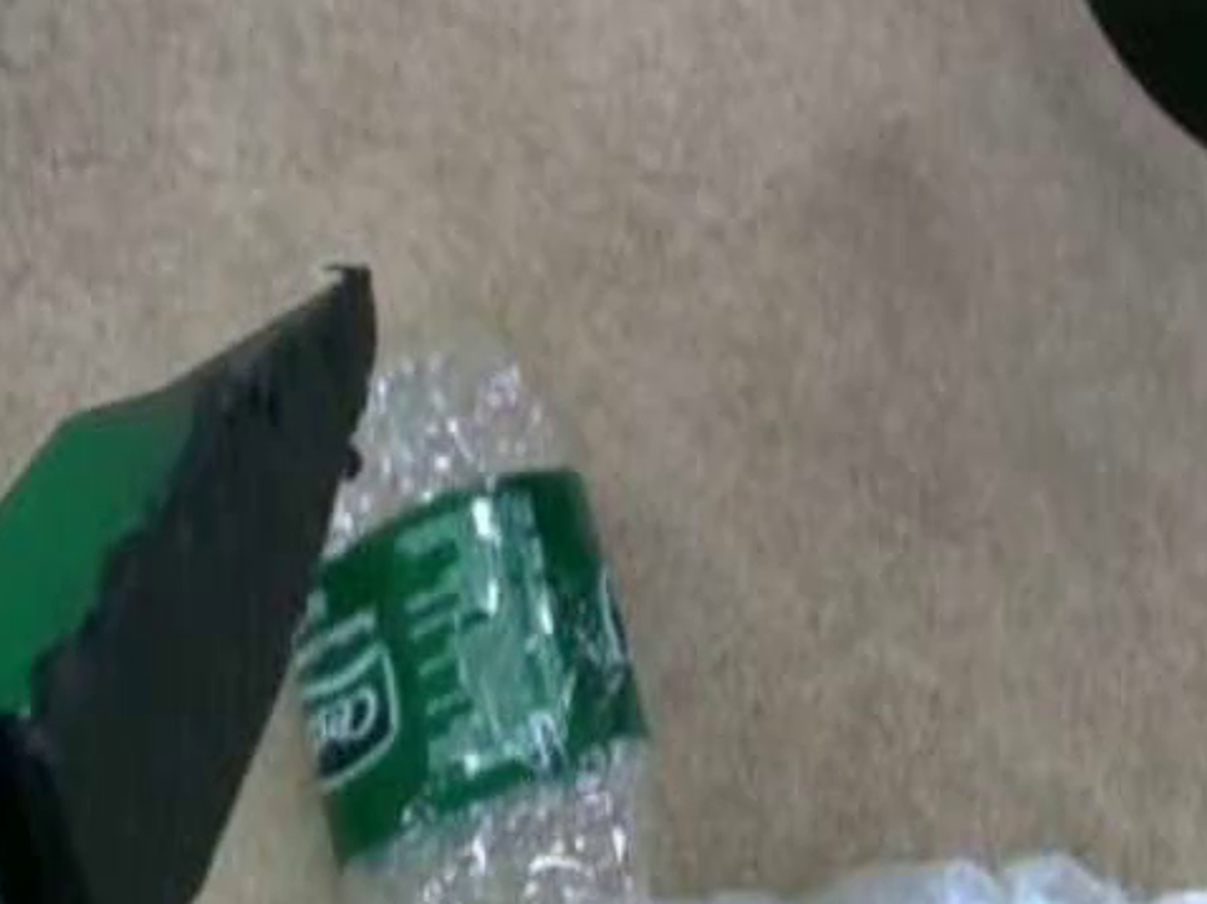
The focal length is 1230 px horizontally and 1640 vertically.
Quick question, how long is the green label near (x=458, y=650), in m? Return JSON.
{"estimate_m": 0.076}
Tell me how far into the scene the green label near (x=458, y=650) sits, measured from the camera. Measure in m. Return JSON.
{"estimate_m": 0.285}
